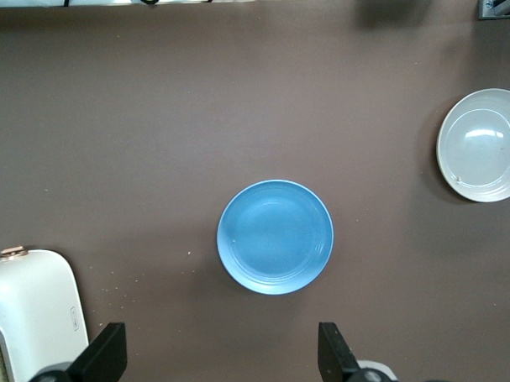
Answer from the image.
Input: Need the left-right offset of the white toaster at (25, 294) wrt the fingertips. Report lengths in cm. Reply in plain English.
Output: Taken left-right from the claw, the white toaster at (25, 294) is located 27.2 centimetres left.
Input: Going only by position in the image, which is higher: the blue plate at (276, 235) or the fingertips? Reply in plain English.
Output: In the image, the blue plate at (276, 235) appears higher than the fingertips.
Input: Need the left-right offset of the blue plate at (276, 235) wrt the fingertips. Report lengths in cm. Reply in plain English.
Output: Taken left-right from the claw, the blue plate at (276, 235) is located 6.5 centimetres right.
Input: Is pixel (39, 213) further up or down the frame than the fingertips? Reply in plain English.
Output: Pixel (39, 213) is further up in the frame.
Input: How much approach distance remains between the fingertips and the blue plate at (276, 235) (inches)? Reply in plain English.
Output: The gripper's remaining advance to be level with the blue plate at (276, 235) is 15.8 inches.
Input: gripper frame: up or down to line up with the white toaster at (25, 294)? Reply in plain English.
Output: For pointing at the white toaster at (25, 294), the required vertical shift in the end effector's frame is down.
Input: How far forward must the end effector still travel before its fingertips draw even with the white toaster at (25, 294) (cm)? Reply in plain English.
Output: Measured along the approach axis, the fingertips are short of the white toaster at (25, 294) by 24.7 centimetres.
